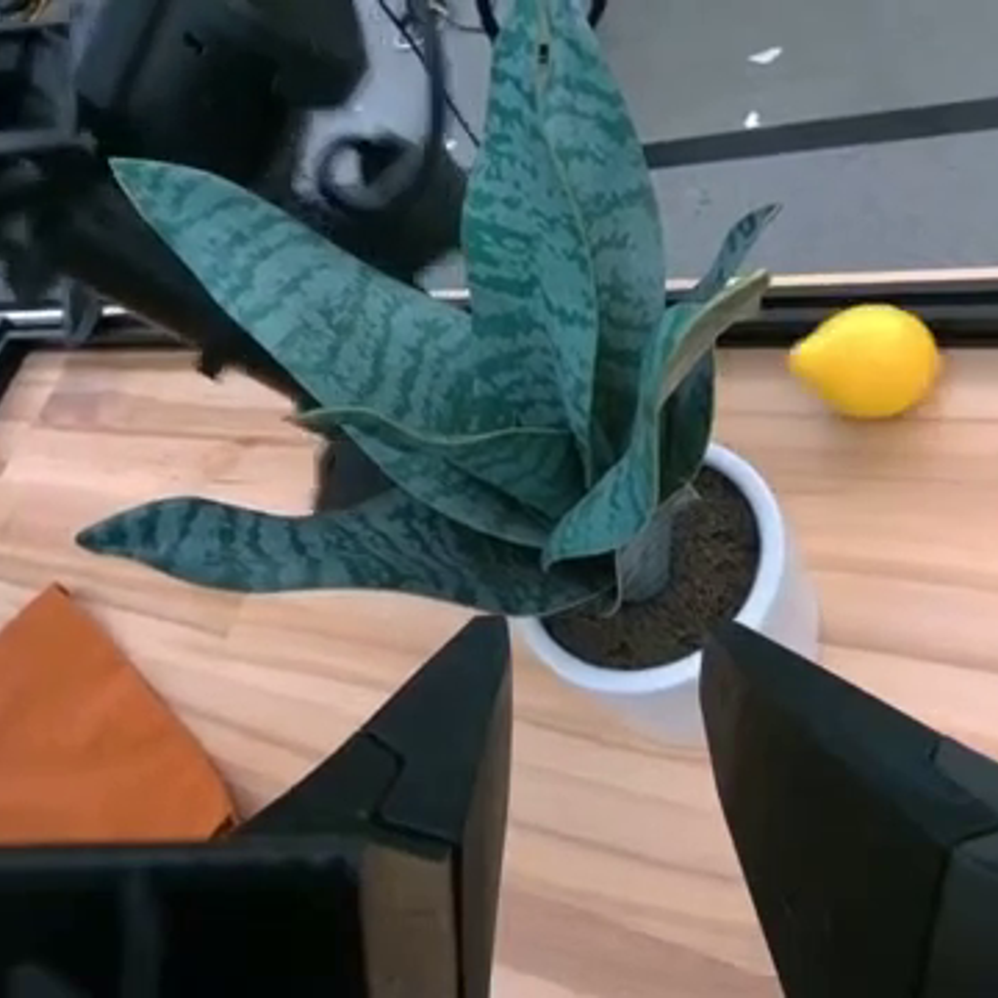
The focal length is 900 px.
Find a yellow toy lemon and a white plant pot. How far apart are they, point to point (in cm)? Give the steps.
Yellow toy lemon: pixel (866, 359), depth ≈ 34.1 cm
White plant pot: pixel (644, 694), depth ≈ 28.1 cm
Offset in the image plane ≈ 14.8 cm
Depth offset = 34.1 − 28.1 = 6.0 cm
Total distance = √(offset in the image plane² + depth offset²) = √(14.8² + 6.0²) = 16.0 cm
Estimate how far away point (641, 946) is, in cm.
31.5
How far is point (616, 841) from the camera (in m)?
0.336
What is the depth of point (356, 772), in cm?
6.8
